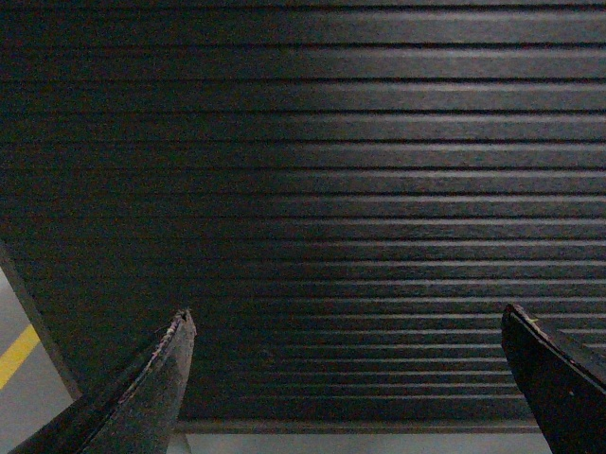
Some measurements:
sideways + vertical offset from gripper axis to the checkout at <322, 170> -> 0.1 inches to the right and 1.8 inches down
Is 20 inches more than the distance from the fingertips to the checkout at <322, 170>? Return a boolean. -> True
